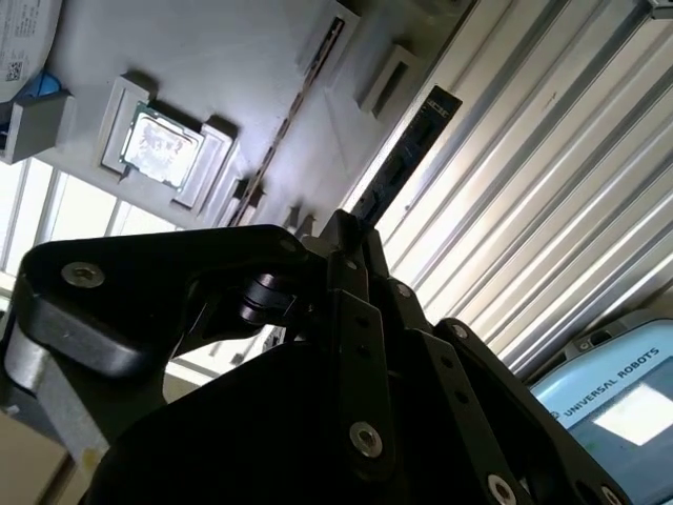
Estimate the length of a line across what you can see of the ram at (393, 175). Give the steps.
True span ≈ 5.1 cm
Endpoints: (361, 224), (448, 94)
Span in the image = √((448 − 361)² + (224 − 94)²) = 156 px
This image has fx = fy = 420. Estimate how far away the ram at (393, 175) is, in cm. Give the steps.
Distance from the camera = focal length × true span ÷ span in the image = 420 × 5.1 ÷ 156 = 13.7 cm
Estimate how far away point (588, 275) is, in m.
0.29
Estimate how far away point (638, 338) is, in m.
0.28
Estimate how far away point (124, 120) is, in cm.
22.2
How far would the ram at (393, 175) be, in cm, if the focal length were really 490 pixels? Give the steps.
Distance from the camera = focal length × true span ÷ span in the image = 490 × 5.1 ÷ 156 = 16.0 cm
